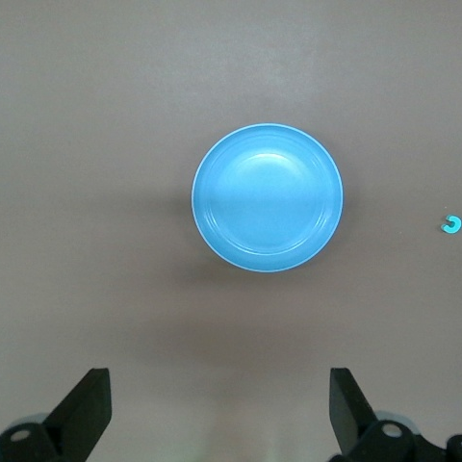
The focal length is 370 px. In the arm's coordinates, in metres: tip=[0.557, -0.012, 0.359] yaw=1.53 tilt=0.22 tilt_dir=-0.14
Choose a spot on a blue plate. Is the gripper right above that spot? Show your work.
Blue plate: at (268, 196)
Where the gripper would land: (242, 200)
Error right in the picture: about 0.036 m
Error up in the picture: about 0.004 m
Picture right, in the arm's axes = (cos(yaw), sin(yaw)) = (cos(1.53), sin(1.53)) = (0.041, 0.999)
Picture up, in the arm's axes = (-sin(yaw), cos(yaw)) = (-0.999, 0.041)
Move = error right * picture right + error up * picture up = 0.036 * (0.041, 0.999) + 0.004 * (-0.999, 0.041) = (-0.003, 0.036) m
New position = tip + move = (0.557, -0.012) + (-0.003, 0.036) = (0.554, 0.024) m
Distance to move = sqrt((-0.003)^2 + 0.036^2) = 0.036 m
Lined up (within 0.02 m)? 0.036 >= 0.02, so no
